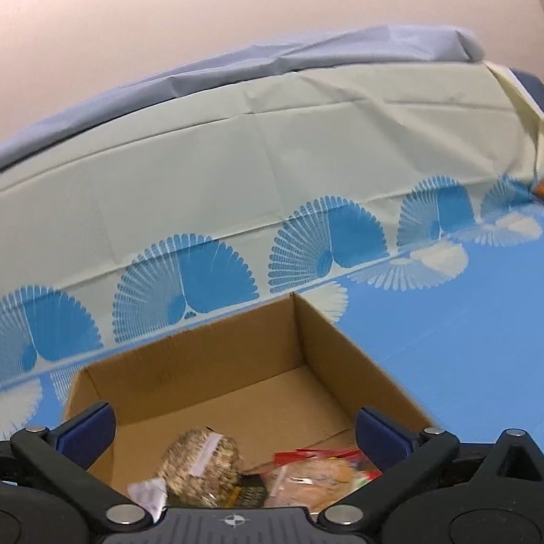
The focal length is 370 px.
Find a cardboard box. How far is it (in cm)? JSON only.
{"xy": [270, 375], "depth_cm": 47.0}
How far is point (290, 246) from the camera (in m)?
0.70
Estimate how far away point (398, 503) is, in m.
0.06
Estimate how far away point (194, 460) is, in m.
0.34
